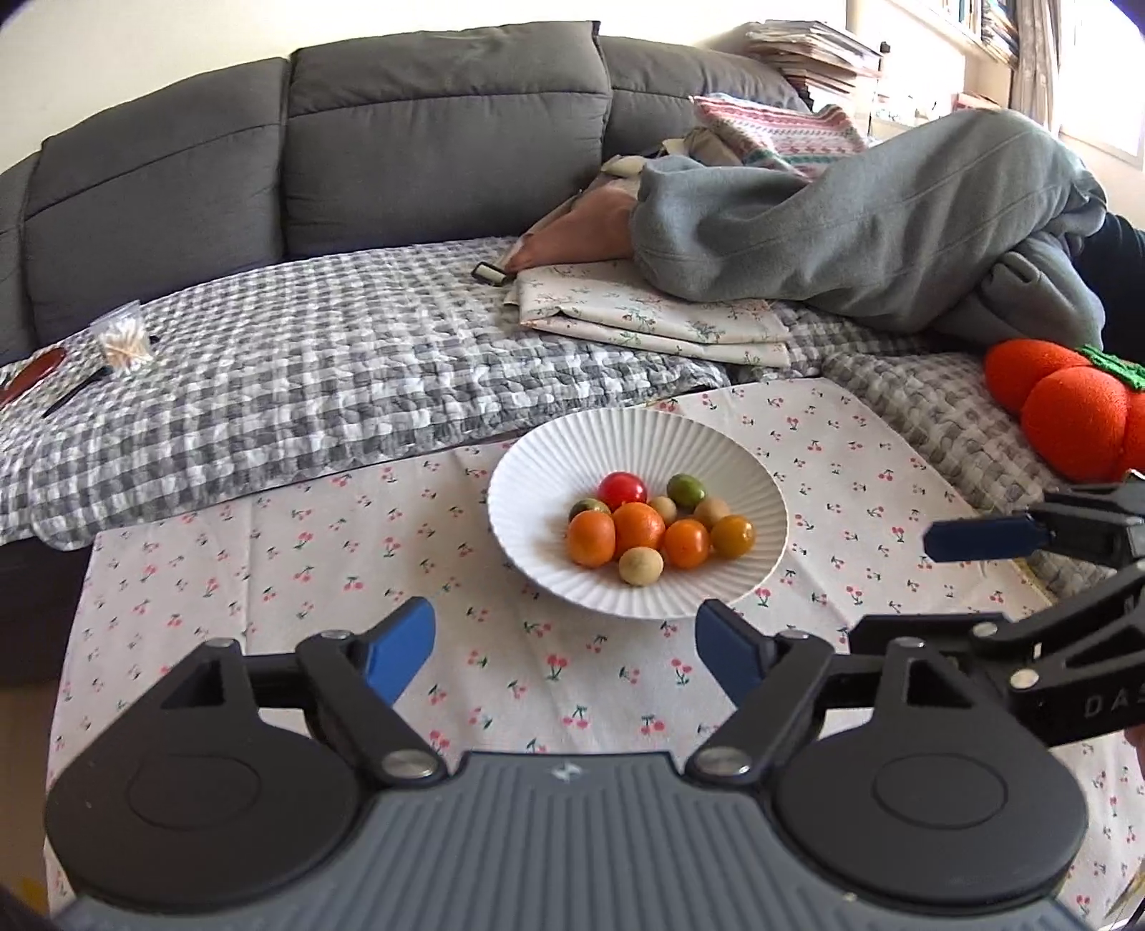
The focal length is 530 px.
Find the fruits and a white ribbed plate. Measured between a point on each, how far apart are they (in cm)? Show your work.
Fruits: pixel (649, 525), depth ~ 35.8 cm
White ribbed plate: pixel (544, 488), depth ~ 40.7 cm
Offset across the image ~ 7.7 cm
Depth offset = 40.7 - 35.8 = 4.9 cm
Total distance = sqrt(offset across the image**2 + depth offset**2) = sqrt(7.7**2 + 4.9**2) = 9.1 cm
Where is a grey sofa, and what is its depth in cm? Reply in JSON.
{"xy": [430, 144], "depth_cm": 74.9}
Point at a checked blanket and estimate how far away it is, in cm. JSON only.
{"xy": [322, 372], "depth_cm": 46.2}
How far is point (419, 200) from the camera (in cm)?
77.6
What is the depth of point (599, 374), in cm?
51.6
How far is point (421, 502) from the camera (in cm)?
42.3
